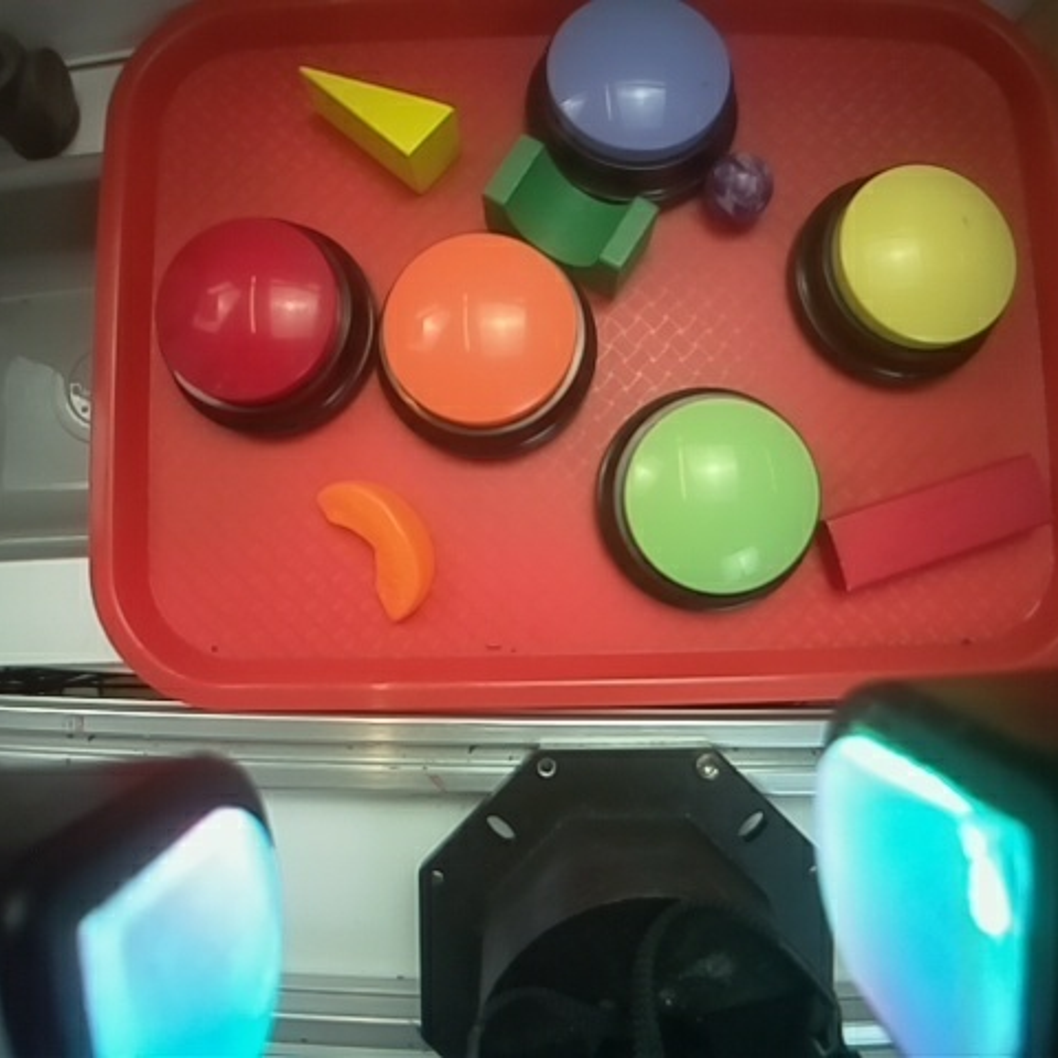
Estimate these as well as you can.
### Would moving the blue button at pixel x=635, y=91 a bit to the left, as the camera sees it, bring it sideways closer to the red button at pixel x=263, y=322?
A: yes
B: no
A

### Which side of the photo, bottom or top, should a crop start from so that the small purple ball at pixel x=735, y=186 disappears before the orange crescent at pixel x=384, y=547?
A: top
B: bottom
A

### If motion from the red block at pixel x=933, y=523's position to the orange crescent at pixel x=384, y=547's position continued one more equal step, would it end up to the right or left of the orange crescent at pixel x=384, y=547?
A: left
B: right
A

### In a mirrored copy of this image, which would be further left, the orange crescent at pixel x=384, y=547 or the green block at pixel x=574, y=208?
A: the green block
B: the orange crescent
A

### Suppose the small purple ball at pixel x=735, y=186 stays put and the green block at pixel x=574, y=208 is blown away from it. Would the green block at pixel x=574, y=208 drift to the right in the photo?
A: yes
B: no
B

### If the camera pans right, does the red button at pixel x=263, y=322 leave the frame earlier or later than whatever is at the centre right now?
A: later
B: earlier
B

